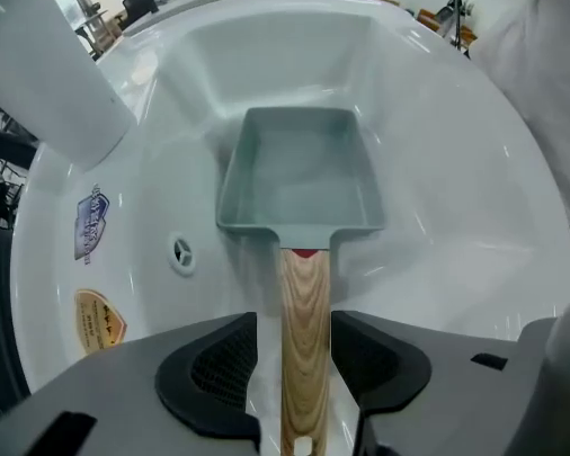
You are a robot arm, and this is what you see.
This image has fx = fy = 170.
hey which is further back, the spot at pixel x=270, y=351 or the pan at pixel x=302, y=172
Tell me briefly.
The pan at pixel x=302, y=172 is deeper.

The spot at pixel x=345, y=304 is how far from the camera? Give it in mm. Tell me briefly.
That's 142 millimetres.

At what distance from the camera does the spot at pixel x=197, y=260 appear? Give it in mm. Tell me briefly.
108 millimetres or so.

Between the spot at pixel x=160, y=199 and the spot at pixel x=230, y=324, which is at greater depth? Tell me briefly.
The spot at pixel x=160, y=199, I'd say.

